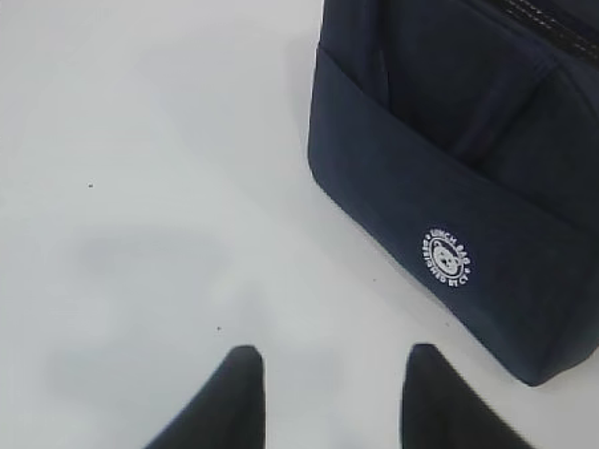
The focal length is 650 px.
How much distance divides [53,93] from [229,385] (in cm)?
50.1

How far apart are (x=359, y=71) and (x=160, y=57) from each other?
25.3 centimetres

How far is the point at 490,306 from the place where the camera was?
35.0 cm

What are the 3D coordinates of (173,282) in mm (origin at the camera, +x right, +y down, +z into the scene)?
(-80, 37, 417)

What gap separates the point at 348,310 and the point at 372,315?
1.5 cm

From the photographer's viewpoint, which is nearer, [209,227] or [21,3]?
[209,227]

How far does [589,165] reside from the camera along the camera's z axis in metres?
0.272

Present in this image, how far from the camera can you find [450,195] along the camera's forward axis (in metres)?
0.344

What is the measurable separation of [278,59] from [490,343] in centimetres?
31.4

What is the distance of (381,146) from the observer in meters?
0.378

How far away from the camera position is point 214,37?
1.930ft

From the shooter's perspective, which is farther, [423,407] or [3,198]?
[3,198]

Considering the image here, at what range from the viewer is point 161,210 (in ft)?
1.501

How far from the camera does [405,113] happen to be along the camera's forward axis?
0.364 meters

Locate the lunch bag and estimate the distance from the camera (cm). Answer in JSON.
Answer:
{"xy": [519, 161], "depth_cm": 30.3}

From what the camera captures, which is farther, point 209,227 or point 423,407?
point 209,227

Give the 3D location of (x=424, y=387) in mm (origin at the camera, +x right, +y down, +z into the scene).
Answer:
(19, 25, 101)

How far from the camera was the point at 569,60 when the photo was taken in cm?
26.6
